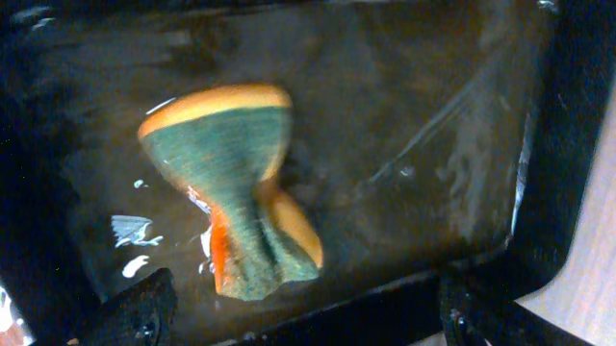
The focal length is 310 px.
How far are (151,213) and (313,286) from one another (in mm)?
103

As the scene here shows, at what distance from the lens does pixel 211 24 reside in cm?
12.7

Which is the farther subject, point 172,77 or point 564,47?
point 564,47

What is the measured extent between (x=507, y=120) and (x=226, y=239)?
18.3 centimetres

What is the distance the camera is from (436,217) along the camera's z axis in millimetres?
205

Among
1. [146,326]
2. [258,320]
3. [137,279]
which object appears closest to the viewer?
[146,326]

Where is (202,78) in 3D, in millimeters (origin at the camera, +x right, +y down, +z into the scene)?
(-46, -41, 133)

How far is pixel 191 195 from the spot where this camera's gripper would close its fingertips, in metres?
0.081

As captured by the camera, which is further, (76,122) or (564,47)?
(564,47)

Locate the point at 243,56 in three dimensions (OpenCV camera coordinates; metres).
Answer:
(-0.028, -0.051, 0.135)

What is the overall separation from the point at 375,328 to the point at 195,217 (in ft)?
0.418

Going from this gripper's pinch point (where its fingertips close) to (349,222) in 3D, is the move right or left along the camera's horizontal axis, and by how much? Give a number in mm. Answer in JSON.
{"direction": "right", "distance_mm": 25}

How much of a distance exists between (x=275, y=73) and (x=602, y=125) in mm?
183

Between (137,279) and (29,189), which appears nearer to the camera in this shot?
(29,189)

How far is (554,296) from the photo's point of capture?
29.3cm

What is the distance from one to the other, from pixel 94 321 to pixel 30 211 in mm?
92

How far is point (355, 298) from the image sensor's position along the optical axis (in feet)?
0.678

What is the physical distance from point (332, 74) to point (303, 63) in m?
0.015

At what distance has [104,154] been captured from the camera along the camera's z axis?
132 millimetres

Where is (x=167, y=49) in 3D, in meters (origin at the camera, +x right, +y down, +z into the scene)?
(-0.057, -0.050, 0.125)

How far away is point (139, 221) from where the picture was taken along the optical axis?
14.6 centimetres

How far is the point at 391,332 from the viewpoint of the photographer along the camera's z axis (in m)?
0.190

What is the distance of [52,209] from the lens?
131 mm

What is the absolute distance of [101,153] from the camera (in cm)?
13.1

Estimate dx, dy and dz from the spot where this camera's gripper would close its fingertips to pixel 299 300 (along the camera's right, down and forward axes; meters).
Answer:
(-0.005, 0.045, 0.098)

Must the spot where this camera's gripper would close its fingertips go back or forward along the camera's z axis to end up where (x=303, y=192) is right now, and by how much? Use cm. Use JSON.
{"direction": "forward", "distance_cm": 7.2}

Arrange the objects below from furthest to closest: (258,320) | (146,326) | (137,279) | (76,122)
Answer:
(258,320) → (137,279) → (76,122) → (146,326)
